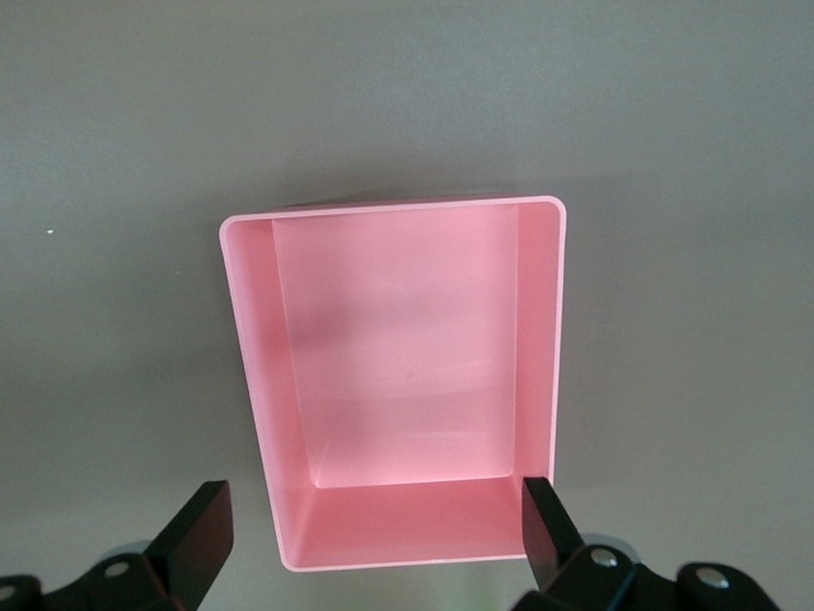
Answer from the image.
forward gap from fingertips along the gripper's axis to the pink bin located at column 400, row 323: 308 mm.
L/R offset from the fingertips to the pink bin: Right 4 mm.
